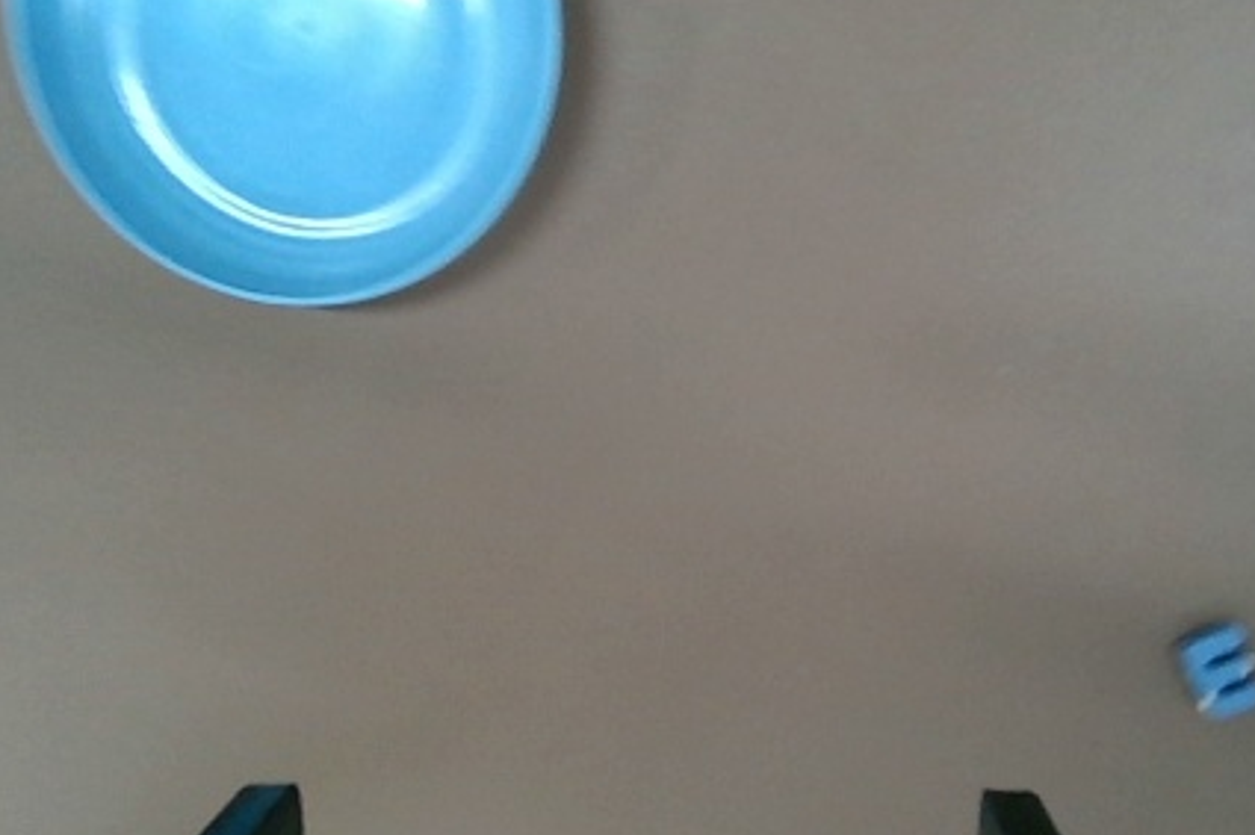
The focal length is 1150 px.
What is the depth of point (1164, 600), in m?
0.467
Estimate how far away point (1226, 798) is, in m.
0.488
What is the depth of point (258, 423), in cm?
46.5
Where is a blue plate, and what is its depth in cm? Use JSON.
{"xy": [284, 39], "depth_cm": 42.3}
